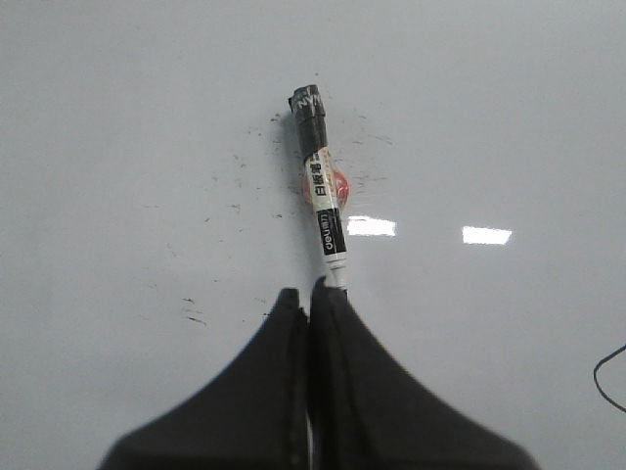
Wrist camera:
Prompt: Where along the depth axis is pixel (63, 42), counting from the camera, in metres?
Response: 0.332

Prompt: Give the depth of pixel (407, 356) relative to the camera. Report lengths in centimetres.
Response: 31.6

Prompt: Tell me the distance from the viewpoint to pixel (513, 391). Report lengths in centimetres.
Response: 31.3

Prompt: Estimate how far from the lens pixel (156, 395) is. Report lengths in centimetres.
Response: 31.6

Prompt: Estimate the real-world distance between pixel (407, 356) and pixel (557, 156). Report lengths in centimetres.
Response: 16.8

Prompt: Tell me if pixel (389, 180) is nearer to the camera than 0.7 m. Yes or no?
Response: yes

